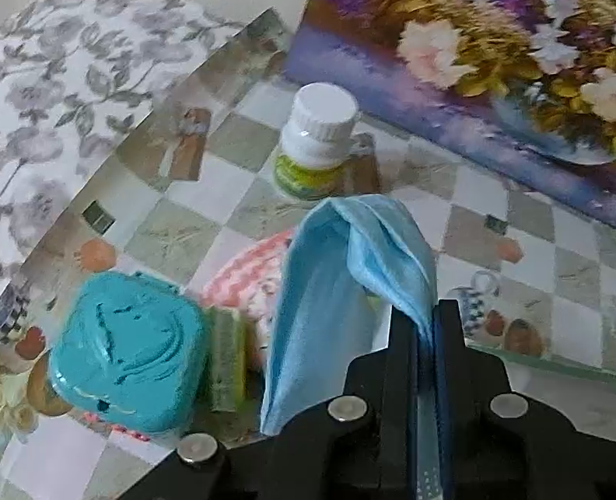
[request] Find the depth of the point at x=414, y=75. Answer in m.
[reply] Roughly 0.482 metres.
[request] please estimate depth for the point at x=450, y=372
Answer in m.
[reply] Roughly 0.087 metres.
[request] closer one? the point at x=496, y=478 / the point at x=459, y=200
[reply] The point at x=496, y=478.
